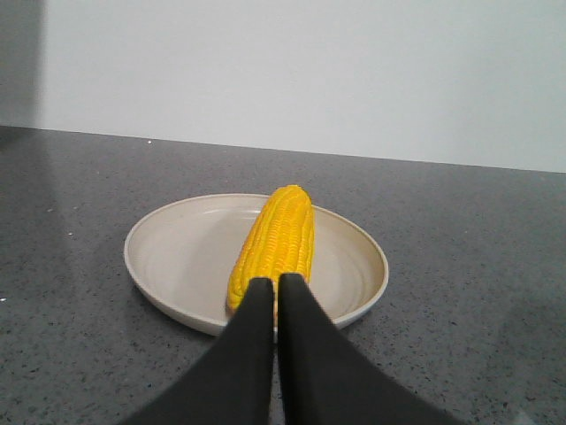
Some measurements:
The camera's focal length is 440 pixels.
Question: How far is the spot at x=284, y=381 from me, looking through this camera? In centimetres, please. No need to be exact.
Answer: The spot at x=284, y=381 sits about 11 centimetres away.

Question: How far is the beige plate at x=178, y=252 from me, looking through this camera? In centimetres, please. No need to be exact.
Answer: Estimated at 36 centimetres.

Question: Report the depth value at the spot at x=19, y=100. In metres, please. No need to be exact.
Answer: Around 0.66 metres.

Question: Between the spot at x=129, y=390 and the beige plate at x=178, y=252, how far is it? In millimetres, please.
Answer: approx 135 millimetres

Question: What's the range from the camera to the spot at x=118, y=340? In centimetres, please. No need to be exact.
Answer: Looks like 27 centimetres.

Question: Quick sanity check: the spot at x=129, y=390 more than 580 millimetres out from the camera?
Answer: no

